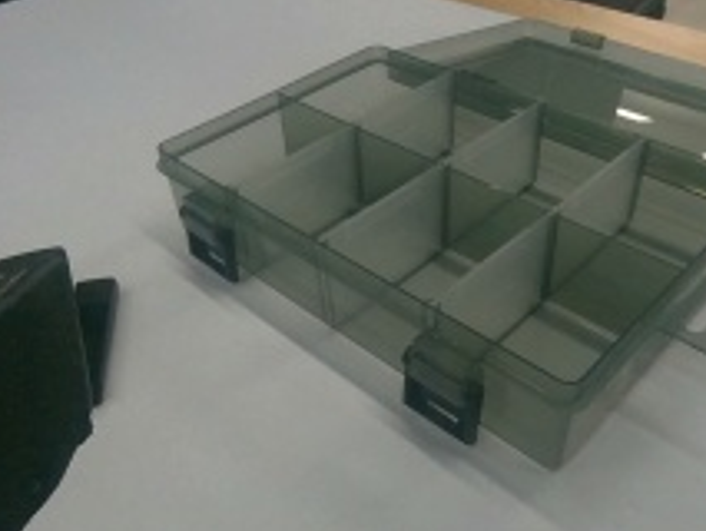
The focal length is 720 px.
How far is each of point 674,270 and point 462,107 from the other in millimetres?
153

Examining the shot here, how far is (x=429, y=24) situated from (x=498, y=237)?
0.859 feet

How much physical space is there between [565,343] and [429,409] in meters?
0.061

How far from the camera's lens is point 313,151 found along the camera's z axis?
0.944ft

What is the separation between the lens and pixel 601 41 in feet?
1.381

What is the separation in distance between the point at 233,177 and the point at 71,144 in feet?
0.378

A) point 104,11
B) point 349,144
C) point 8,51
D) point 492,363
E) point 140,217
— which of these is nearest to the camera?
point 492,363

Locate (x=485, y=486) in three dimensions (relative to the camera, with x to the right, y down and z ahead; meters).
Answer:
(0.039, 0.064, 0.207)

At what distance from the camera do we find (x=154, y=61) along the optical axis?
1.525ft

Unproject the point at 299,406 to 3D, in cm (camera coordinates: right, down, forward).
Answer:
(-1.7, 4.6, 23.6)

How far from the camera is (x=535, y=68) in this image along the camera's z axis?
1.326 feet

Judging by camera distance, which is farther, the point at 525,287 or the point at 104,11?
the point at 104,11

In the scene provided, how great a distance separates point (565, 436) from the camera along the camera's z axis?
0.195 m

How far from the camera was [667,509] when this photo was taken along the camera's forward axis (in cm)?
19.6

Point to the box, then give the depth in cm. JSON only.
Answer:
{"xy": [485, 220], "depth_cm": 26.8}

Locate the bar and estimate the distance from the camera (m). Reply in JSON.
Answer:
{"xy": [97, 323], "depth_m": 0.266}

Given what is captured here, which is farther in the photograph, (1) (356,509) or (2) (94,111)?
(2) (94,111)

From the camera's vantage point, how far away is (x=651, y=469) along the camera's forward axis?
0.679 ft

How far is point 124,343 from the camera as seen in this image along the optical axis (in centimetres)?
26.6
